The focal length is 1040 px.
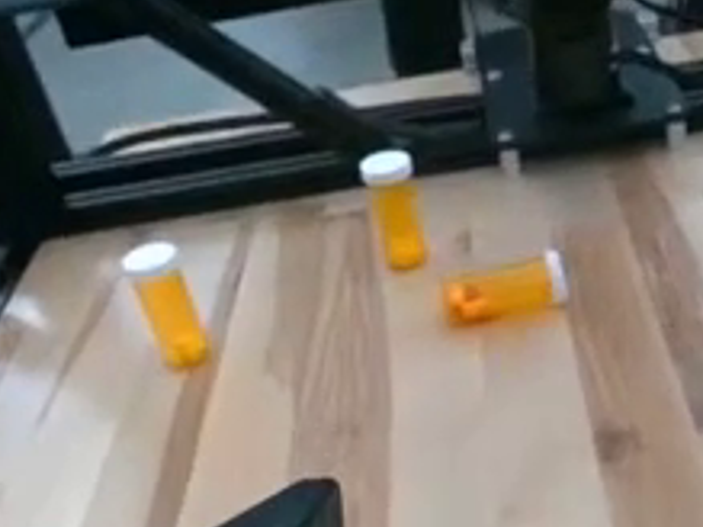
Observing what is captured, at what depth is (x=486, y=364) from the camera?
1.625 feet

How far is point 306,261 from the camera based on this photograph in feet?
2.064

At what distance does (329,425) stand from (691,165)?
0.970 ft

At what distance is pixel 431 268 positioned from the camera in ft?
1.928

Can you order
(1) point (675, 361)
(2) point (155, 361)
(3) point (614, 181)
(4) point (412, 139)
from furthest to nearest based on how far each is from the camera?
(4) point (412, 139) > (3) point (614, 181) > (2) point (155, 361) > (1) point (675, 361)

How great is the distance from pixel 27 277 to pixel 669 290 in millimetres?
401

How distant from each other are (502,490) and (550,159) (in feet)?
1.013

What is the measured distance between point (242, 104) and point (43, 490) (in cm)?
44.8

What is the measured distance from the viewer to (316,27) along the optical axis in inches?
43.27

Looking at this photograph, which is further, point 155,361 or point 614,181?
point 614,181

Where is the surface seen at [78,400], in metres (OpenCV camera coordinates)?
(-0.134, 0.070, 0.552)

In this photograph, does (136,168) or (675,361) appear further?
(136,168)

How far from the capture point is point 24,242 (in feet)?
2.374

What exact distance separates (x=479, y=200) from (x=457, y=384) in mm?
189

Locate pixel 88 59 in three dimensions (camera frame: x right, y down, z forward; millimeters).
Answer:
(-254, -200, 1114)

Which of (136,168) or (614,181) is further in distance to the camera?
(136,168)

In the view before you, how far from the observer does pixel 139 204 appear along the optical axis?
0.722 meters

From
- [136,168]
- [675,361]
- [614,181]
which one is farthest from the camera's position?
[136,168]

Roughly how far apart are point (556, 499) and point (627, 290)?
0.156 meters

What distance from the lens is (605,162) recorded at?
25.65 inches

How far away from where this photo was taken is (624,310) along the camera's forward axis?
0.505 metres

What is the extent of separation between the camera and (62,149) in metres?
0.767

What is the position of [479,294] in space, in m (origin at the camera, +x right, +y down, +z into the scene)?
(0.066, 0.016, 0.524)
